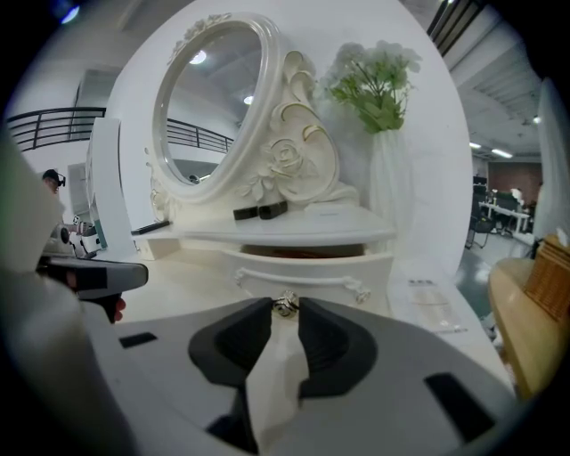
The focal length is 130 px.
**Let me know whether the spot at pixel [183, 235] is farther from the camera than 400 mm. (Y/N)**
N

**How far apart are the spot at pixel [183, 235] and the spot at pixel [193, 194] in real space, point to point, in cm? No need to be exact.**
~15 cm

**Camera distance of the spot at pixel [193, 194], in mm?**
~306 mm

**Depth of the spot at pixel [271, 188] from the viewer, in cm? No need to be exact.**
~25 cm

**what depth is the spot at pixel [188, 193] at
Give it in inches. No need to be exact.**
~12 in

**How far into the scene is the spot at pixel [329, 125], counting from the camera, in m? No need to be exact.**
~0.19 m

